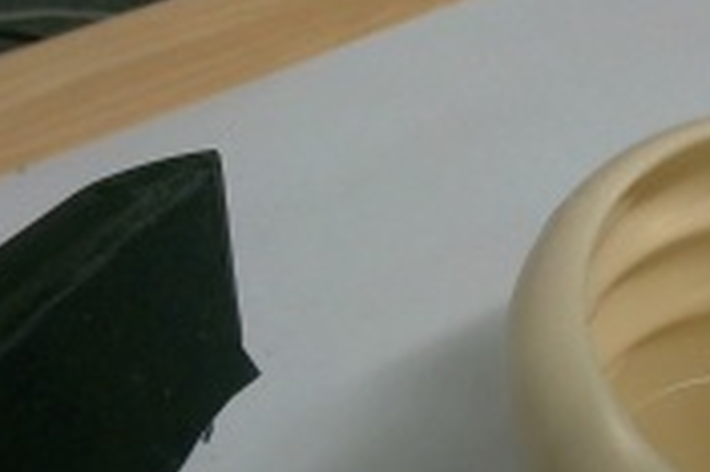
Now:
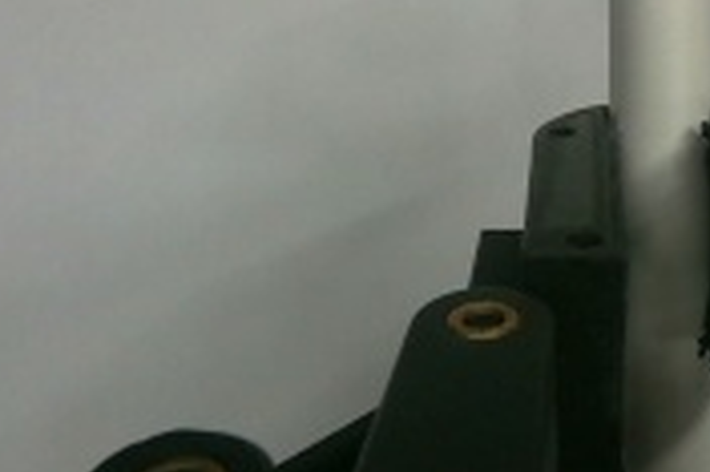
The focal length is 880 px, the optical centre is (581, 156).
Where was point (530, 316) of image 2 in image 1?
on the gripper
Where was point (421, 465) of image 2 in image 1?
on the gripper
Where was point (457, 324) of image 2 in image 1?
on the gripper
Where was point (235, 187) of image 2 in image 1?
out of view
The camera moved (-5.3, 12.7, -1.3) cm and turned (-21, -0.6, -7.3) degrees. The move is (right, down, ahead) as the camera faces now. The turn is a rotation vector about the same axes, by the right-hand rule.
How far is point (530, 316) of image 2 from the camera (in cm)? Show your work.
Same point in image 1: it moves with the camera, so can't triangulate
Estimated depth ≈ 7.4 cm
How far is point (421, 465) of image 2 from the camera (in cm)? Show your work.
Same point in image 1: it moves with the camera, so can't triangulate
Estimated depth ≈ 5.8 cm
